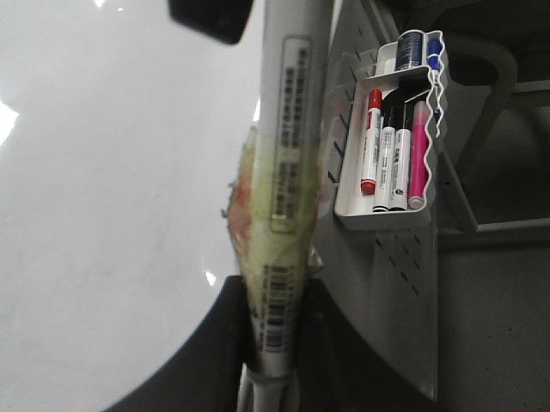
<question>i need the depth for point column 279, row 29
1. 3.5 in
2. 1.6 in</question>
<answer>1</answer>
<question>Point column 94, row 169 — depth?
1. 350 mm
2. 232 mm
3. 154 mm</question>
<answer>2</answer>
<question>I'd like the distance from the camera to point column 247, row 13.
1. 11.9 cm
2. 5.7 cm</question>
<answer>1</answer>
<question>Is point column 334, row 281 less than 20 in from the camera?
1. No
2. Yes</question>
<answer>2</answer>
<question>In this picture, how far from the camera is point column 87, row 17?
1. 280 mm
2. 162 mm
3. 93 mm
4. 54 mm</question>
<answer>1</answer>
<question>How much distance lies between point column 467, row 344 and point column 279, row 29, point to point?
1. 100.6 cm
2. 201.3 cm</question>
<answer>1</answer>
